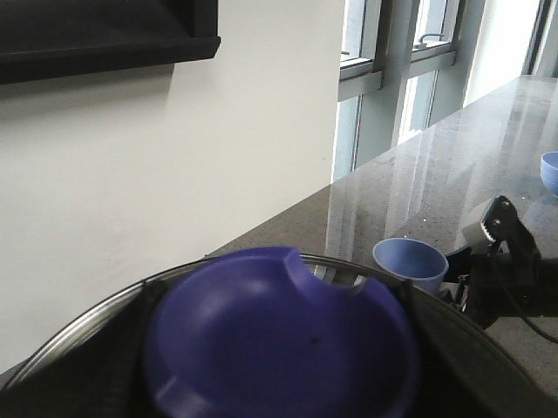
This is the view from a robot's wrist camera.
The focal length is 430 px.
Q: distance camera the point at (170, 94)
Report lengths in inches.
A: About 20.6 in
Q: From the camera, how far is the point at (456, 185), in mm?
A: About 918 mm
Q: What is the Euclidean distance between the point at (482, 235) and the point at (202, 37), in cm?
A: About 35.1 cm
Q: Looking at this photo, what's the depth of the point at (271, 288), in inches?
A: About 3.7 in
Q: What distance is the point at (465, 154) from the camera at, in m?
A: About 1.087 m
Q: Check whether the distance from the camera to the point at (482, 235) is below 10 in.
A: Nope
